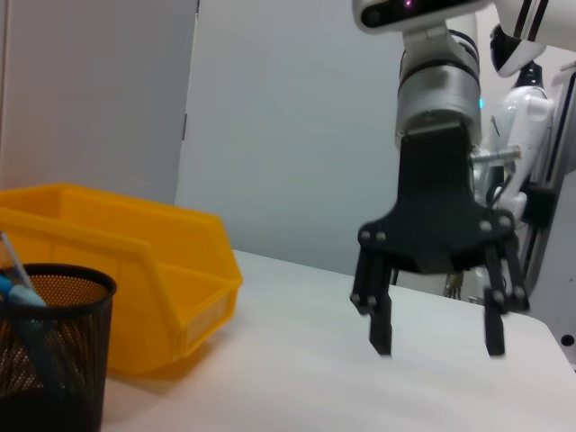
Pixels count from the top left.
Which would the camera see as farther away: point (112, 170) or point (566, 308)? Reply in plain English.
=> Point (566, 308) is deeper.
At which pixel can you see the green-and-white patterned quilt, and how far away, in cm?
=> I can't see the green-and-white patterned quilt here.
Give the pixel coordinates of a pen holder.
=> (49, 352)
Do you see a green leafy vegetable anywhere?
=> No
